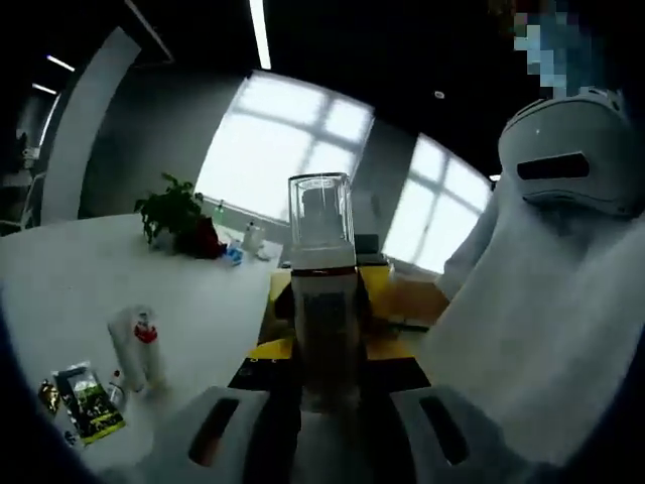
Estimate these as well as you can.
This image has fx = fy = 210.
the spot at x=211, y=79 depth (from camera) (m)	1.909
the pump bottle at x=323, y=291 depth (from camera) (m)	0.090
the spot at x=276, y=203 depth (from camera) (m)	2.419
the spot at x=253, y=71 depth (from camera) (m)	2.058
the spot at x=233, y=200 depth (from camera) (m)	2.328
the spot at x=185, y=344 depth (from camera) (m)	0.389
